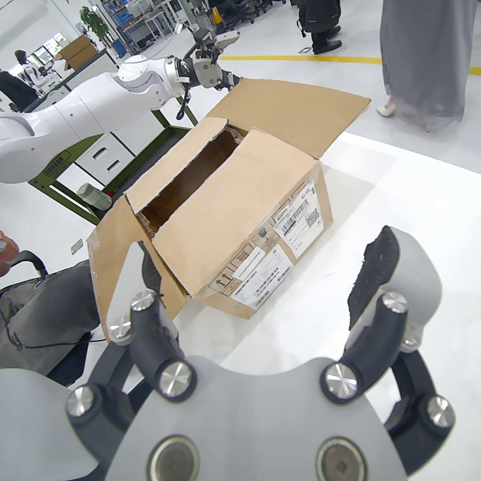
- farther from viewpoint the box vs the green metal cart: the green metal cart
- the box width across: 0.346 m
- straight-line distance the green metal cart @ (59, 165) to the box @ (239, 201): 0.805 m
